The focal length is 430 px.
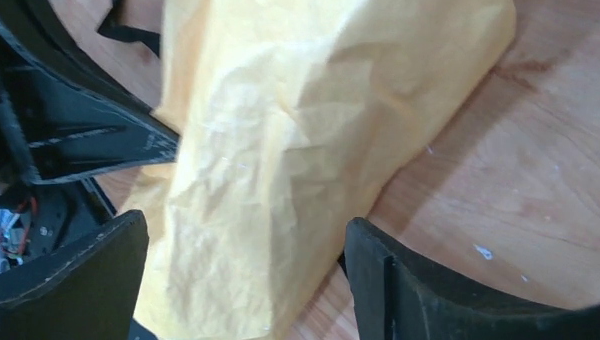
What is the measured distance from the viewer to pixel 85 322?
96mm

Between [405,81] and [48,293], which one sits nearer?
[48,293]

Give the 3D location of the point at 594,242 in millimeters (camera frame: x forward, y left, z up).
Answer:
(152, -98, -24)

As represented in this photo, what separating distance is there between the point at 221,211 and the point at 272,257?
0.092ft

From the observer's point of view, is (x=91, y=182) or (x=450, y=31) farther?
(x=91, y=182)

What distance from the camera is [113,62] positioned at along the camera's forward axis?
1.174 feet

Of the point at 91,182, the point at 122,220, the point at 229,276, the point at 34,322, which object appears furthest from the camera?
the point at 91,182

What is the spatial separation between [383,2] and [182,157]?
10.2 centimetres

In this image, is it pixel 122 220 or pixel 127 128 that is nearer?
pixel 122 220

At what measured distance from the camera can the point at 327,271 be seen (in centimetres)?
19.6

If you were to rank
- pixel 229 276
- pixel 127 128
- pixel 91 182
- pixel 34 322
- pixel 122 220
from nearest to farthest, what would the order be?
1. pixel 34 322
2. pixel 122 220
3. pixel 229 276
4. pixel 127 128
5. pixel 91 182

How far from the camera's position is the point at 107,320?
0.358 ft

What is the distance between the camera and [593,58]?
15.8 cm

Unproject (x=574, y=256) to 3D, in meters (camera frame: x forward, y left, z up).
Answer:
(0.155, -0.094, -0.030)

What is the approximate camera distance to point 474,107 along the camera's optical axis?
7.08 inches

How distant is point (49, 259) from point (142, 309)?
4.68 inches

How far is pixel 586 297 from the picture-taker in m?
0.152

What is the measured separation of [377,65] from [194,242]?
0.349 ft

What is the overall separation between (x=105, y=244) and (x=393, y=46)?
101 mm

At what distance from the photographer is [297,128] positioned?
0.481ft

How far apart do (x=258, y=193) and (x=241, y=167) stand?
0.012 metres

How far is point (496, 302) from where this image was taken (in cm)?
7.6

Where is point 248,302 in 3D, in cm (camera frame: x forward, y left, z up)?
(18.4, 2.2, -5.7)
